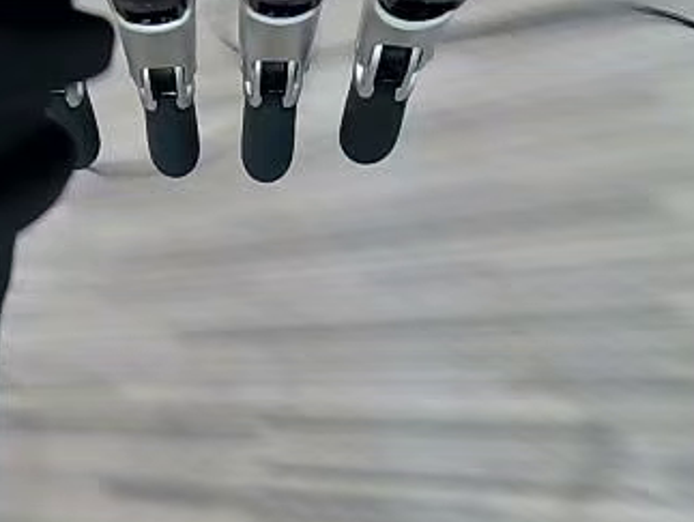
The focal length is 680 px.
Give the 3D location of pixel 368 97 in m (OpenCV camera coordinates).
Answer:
(0.004, -0.040, 0.179)

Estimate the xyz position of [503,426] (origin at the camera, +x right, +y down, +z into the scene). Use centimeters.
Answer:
(12.8, 13.9, 59.4)

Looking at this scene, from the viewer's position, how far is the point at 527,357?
61.2 cm

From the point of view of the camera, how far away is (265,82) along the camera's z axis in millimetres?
175

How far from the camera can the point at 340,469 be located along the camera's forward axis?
0.619 metres

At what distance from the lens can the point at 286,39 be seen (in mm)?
156

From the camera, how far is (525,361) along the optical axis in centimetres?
61.2

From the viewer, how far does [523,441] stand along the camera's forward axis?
1.917 feet

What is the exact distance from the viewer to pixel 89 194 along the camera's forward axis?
0.888 meters

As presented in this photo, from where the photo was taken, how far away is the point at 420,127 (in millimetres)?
755

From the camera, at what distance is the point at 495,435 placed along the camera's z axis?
593mm
